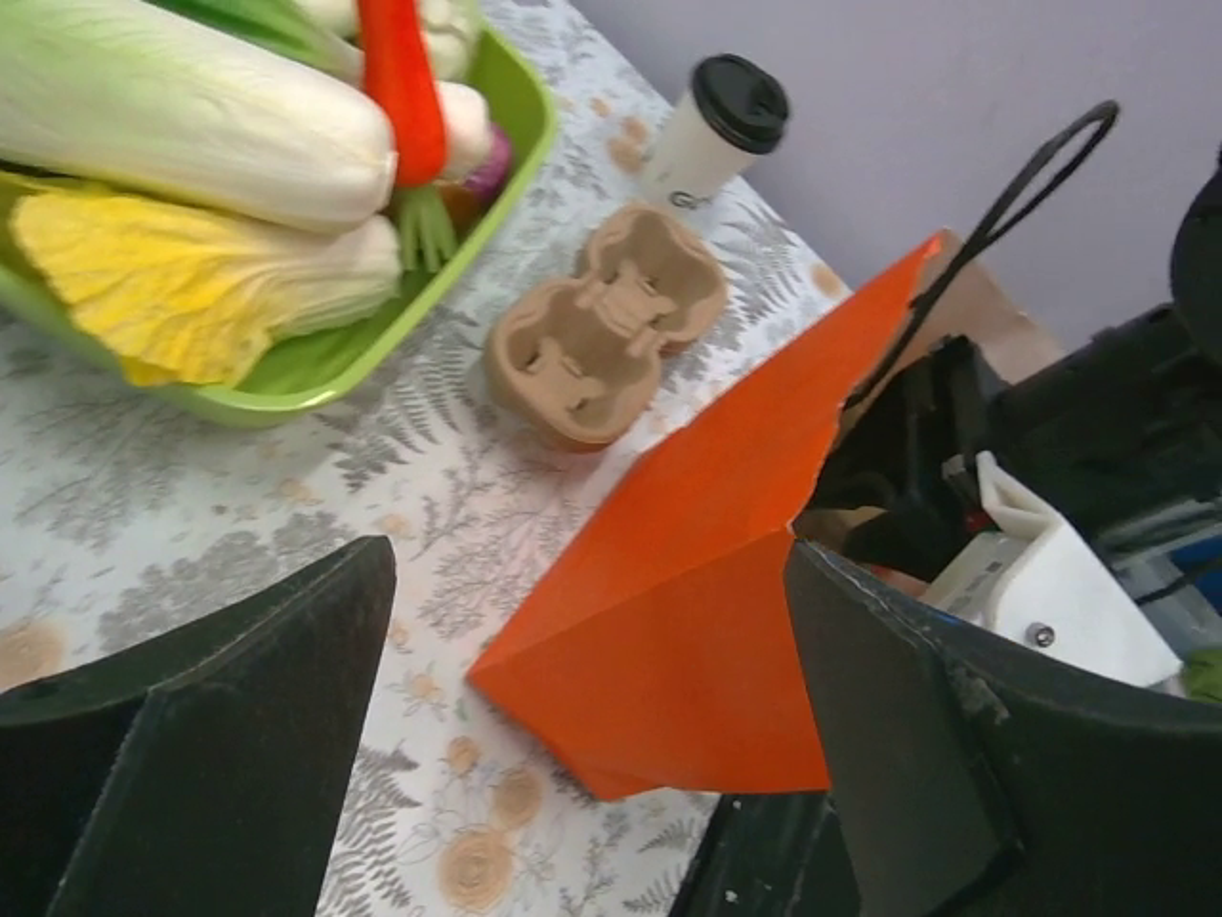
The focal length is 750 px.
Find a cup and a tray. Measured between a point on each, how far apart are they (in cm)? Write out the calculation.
Cup: pixel (732, 113), depth ≈ 56.6 cm
Tray: pixel (308, 363), depth ≈ 44.5 cm
Gap across the image ≈ 34.4 cm
Depth gap = 56.6 - 44.5 = 12.1 cm
Distance = sqrt(gap across the image^2 + depth gap^2) = sqrt(34.4^2 + 12.1^2) = 36.5 cm
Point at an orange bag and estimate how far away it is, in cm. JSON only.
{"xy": [646, 658], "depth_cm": 29.9}
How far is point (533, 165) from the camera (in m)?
0.493
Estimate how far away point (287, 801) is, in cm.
10.1
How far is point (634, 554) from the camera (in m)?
0.325
